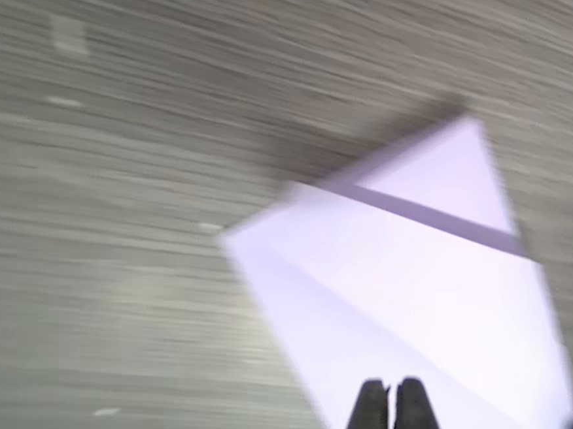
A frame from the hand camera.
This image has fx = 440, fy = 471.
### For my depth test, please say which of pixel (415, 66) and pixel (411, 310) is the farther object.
pixel (411, 310)

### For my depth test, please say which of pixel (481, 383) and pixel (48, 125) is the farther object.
pixel (481, 383)

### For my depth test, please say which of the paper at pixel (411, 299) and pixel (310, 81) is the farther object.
paper at pixel (411, 299)

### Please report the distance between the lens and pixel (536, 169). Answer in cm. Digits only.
15.3

